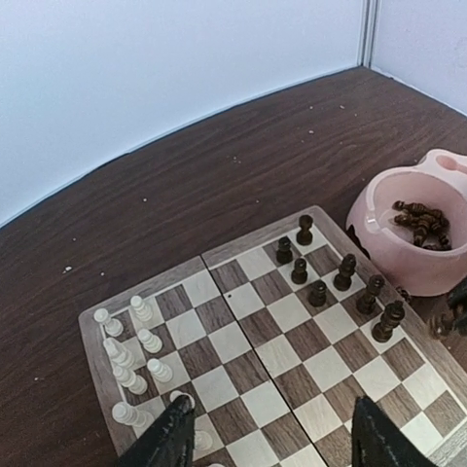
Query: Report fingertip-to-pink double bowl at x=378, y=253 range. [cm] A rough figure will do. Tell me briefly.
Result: About 25 centimetres straight-line.
